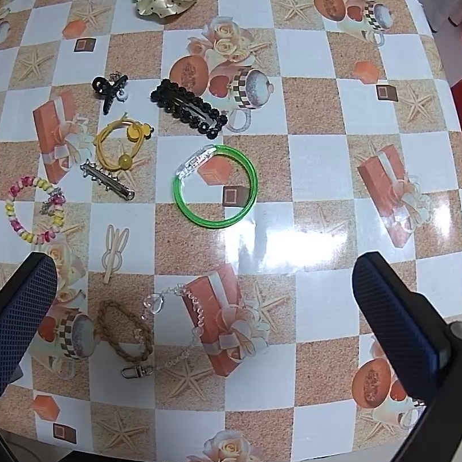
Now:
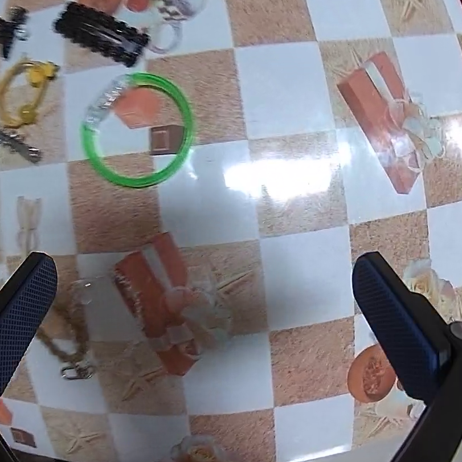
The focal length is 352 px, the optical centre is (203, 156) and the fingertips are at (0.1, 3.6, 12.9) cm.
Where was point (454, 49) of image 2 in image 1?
[445, 143]
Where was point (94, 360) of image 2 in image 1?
[153, 362]
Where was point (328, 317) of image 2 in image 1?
[340, 334]
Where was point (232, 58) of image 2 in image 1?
[286, 142]
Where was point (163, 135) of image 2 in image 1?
[232, 192]
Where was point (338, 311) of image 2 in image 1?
[347, 331]
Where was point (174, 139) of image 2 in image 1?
[240, 196]
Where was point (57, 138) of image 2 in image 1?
[148, 184]
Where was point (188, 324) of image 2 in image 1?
[236, 334]
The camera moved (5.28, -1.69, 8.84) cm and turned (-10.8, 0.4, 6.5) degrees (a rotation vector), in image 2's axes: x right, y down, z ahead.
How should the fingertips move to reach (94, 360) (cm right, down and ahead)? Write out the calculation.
In image 1: (153, 362)
Lens distortion: too large to triangulate
Estimated depth ~ 22.1 cm
Right of the camera ~ -8.1 cm
Down from the camera ~ 15.3 cm
Offset = (right, down, depth) - fingertips = (-8.1, 15.3, 22.1) - (0.1, 3.6, 12.9) = (-8.2, 11.7, 9.2) cm
If I closed now, would that point be between the fingertips? no
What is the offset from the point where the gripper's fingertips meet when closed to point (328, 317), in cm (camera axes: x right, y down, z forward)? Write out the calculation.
In image 1: (340, 334)
Lens distortion: too large to triangulate
Estimated depth ~ 21.6 cm
Right of the camera ~ 8.8 cm
Down from the camera ~ 11.2 cm
Offset = (right, down, depth) - fingertips = (8.8, 11.2, 21.6) - (0.1, 3.6, 12.9) = (8.7, 7.6, 8.7) cm
If I closed now, would that point be between the fingertips? no
